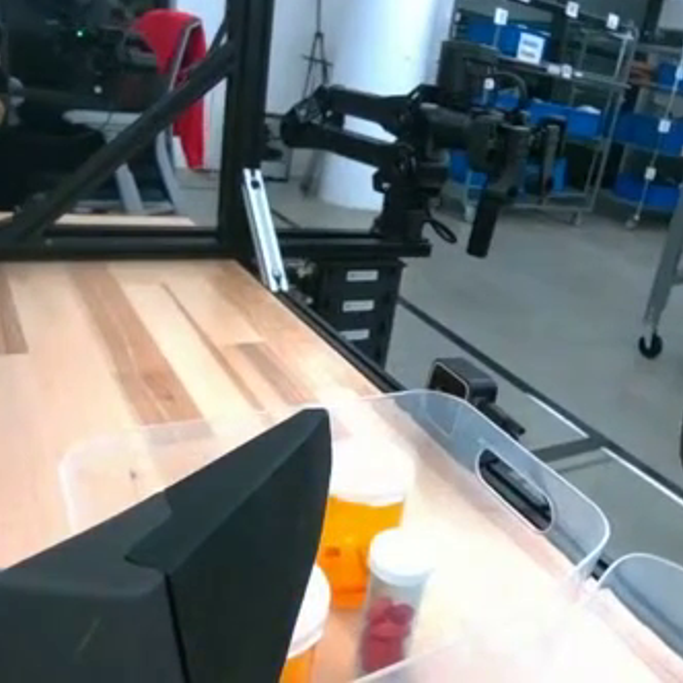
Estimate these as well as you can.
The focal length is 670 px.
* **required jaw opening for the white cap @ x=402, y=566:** 0.027 m.
